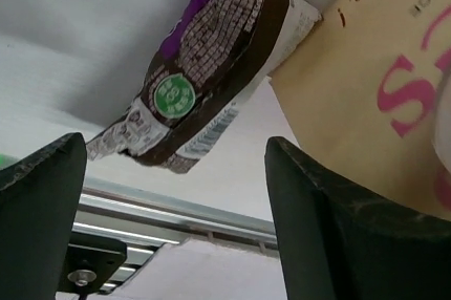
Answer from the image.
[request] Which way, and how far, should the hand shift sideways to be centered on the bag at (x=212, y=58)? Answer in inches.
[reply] Right 0.5 inches
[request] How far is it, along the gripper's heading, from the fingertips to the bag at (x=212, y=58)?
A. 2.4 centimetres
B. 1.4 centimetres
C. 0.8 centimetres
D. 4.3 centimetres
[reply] A
